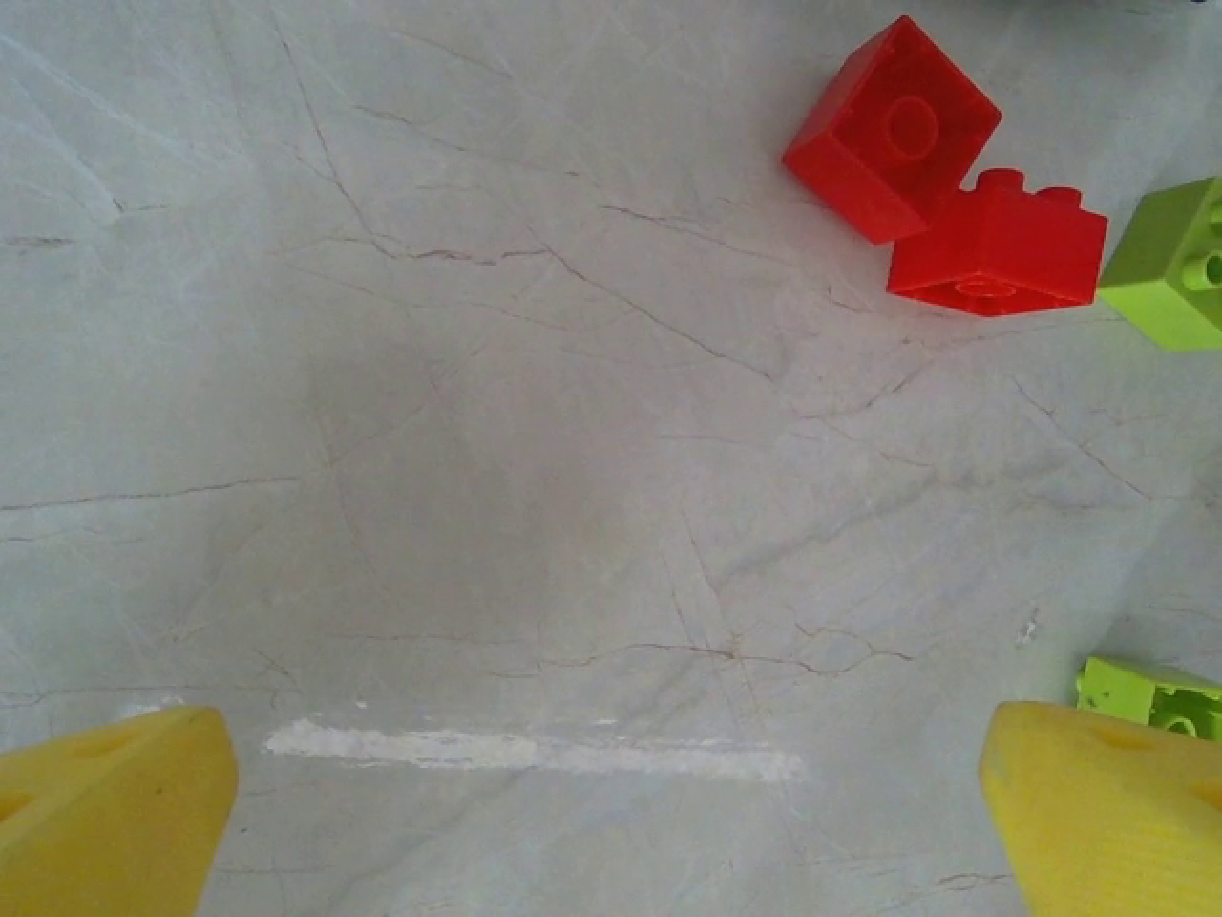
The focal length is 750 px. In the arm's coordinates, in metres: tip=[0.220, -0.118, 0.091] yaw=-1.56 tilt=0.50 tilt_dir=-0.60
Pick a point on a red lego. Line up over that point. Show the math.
Red lego: pixel (892, 134)
Going straight down, the gripper lands at: (502, 604)
Gap right in the picture ≈ 0.079 m
Gap up in the picture ≈ 0.099 m
Picture right, in the arm's axes = (cos(yaw), sin(yaw)) = (cos(-1.56), sin(-1.56)) = (0.011, -1.000)
Picture up, in the arm's axes = (-sin(yaw), cos(yaw)) = (1.000, 0.011)
Move = gap right × picture right + gap up × picture up = 0.079 × (0.011, -1.000) + 0.099 × (1.000, 0.011) = (0.100, -0.078) m
Target = tip + move = (0.220, -0.118) + (0.100, -0.078) = (0.320, -0.196) m
Length of the move = √(0.100² + (-0.078)²) = 0.127 m
Lined up before the move (within 0.02 m)? 0.127 ≥ 0.02, so no
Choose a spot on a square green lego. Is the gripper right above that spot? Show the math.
Square green lego: pixel (1159, 281)
Going straight down, the gripper lands at: (502, 604)
Gap right in the picture ≈ 0.160 m
Gap up in the picture ≈ 0.072 m
Picture right, in the arm's axes = (cos(yaw), sin(yaw)) = (cos(-1.56), sin(-1.56)) = (0.011, -1.000)
Picture up, in the arm's axes = (-sin(yaw), cos(yaw)) = (1.000, 0.011)
Move = gap right × picture right + gap up × picture up = 0.160 × (0.011, -1.000) + 0.072 × (1.000, 0.011) = (0.074, -0.159) m
Target = tip + move = (0.220, -0.118) + (0.074, -0.159) = (0.294, -0.277) m
Length of the move = √(0.074² + (-0.159)²) = 0.175 m
Lined up (within 0.02 m)? 0.175 ≥ 0.02, so no
